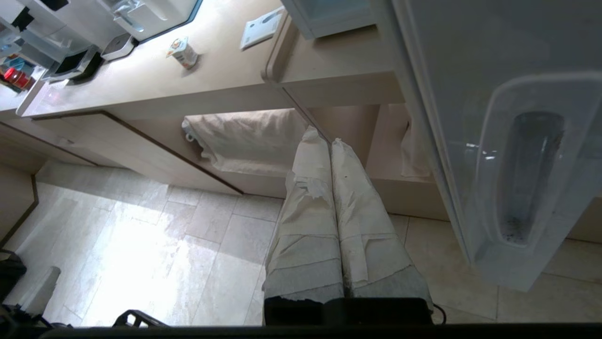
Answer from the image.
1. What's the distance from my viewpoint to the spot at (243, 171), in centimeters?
around 129.2 centimeters
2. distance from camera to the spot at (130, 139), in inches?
around 51.5 inches
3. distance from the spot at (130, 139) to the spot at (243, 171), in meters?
around 0.511 meters
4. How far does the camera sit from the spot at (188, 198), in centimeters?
around 200.9 centimeters
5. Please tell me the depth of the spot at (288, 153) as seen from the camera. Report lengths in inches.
around 44.2 inches
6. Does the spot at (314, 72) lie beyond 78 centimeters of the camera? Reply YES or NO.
NO
